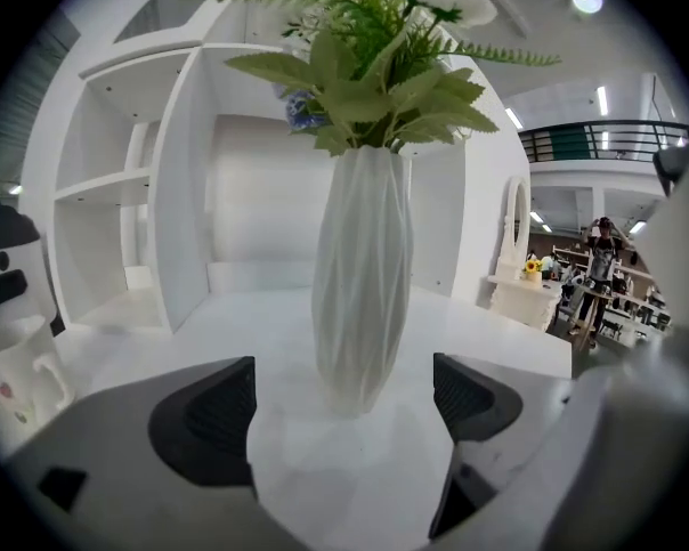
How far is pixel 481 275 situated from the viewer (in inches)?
39.37

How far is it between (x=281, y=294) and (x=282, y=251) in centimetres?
14.2

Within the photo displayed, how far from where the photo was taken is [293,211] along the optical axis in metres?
0.494

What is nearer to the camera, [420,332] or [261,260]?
[420,332]

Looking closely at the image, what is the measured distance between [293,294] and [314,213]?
259 mm

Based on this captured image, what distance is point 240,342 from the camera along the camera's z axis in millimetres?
226

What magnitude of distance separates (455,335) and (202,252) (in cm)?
60.2

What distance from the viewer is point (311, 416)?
0.424 feet

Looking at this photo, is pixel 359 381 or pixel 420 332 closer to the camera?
pixel 359 381

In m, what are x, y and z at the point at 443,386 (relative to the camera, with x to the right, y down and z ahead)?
(0.063, 0.070, 0.089)

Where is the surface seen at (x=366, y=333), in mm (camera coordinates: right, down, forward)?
(14, 37, 106)

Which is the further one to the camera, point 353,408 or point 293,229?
point 293,229

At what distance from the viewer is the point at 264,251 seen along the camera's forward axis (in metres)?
0.488

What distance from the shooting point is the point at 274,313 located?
1.110ft

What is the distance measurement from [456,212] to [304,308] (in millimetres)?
518

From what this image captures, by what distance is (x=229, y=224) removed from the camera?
431 mm

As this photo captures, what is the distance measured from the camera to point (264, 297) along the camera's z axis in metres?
0.422
